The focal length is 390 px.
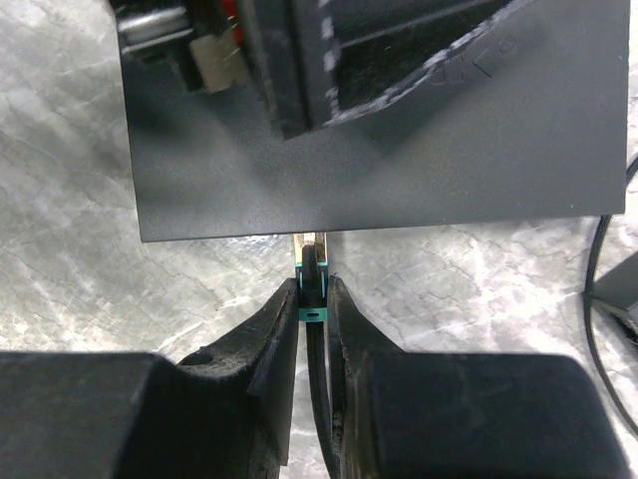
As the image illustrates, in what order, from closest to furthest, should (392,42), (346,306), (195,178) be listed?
(392,42) < (346,306) < (195,178)

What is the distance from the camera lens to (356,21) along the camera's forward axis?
0.067 metres

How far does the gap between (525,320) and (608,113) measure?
0.260ft

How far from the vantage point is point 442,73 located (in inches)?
4.53

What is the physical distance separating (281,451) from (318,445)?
0.250 ft

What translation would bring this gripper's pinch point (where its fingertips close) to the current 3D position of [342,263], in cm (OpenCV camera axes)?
(1.2, -0.8, 0.6)

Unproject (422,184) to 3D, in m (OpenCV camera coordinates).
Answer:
(0.030, -0.017, 0.124)

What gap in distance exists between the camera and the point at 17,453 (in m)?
0.029

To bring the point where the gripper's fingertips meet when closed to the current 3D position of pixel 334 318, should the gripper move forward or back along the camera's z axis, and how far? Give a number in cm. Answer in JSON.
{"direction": "back", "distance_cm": 4.7}

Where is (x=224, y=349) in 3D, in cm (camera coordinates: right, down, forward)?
(-2.1, 2.3, 7.9)

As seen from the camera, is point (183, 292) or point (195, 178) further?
point (183, 292)

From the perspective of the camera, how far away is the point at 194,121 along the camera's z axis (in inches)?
5.01

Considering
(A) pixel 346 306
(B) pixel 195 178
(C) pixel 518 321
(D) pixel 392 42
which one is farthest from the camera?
(C) pixel 518 321

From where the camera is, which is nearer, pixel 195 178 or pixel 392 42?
pixel 392 42

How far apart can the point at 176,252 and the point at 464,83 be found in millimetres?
122

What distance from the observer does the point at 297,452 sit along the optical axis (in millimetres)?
165

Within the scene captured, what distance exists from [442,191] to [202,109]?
0.266 ft

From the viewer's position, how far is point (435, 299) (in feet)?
0.507

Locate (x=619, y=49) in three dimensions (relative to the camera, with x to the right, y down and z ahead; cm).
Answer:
(8.7, -5.6, 11.5)

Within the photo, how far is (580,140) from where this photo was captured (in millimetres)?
119

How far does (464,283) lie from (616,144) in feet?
0.222

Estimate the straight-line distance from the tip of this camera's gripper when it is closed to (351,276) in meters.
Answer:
0.017

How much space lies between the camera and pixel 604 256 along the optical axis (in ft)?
0.486

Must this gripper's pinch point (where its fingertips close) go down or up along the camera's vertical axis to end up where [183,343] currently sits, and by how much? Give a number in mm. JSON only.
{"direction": "down", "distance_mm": 26}

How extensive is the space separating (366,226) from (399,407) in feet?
0.324

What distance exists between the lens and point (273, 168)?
5.03 inches
